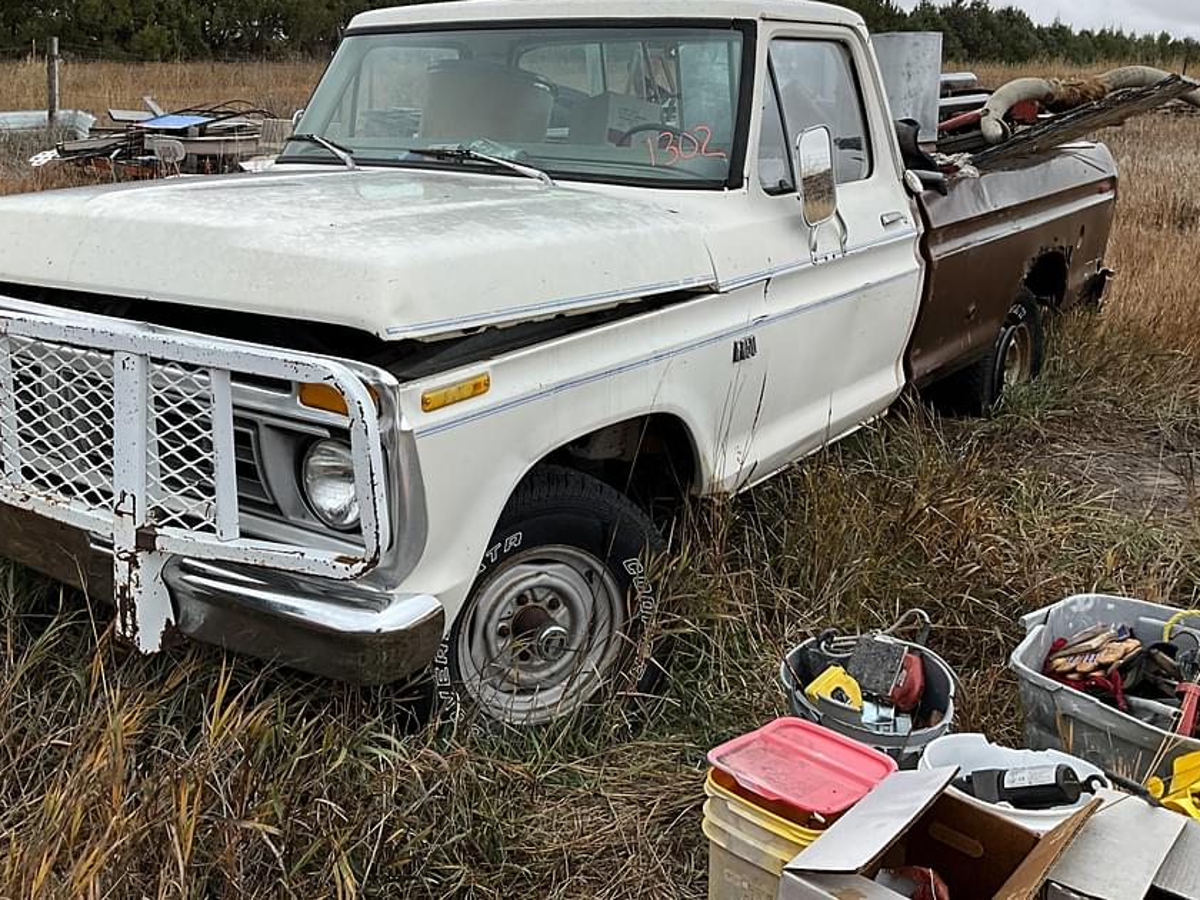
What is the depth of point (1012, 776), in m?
2.40
